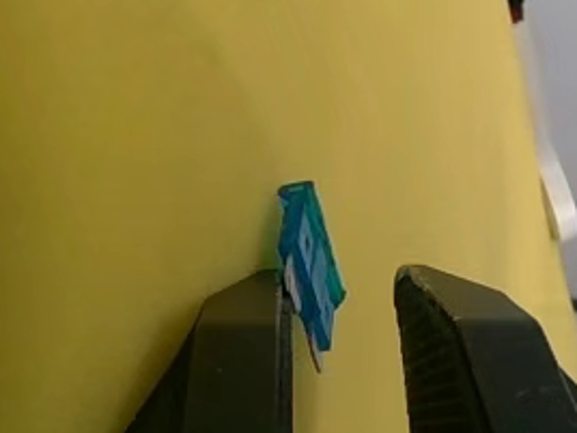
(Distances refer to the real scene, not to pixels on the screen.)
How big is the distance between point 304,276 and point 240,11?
3.5cm

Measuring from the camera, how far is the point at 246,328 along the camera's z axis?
0.261 feet

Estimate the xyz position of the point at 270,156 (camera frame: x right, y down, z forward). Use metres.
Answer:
(-0.003, -0.008, 0.114)

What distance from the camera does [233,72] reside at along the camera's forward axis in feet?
0.346

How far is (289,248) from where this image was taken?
10.4 centimetres

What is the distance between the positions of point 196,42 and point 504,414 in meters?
0.054

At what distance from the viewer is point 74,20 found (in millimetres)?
77

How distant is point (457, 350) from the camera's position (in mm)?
75

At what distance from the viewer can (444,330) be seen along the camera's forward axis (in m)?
0.083

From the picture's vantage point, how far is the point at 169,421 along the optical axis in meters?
0.072

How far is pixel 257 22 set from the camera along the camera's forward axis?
11.4cm

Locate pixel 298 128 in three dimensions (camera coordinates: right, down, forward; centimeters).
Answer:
(0.1, -1.3, 12.4)

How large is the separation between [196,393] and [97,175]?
0.021 meters

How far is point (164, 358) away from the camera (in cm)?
8.1

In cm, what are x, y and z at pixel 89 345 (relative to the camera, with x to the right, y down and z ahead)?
(-1.7, 1.1, 7.1)

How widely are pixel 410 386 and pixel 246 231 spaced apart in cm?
2.9

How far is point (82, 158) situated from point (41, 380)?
0.81 inches
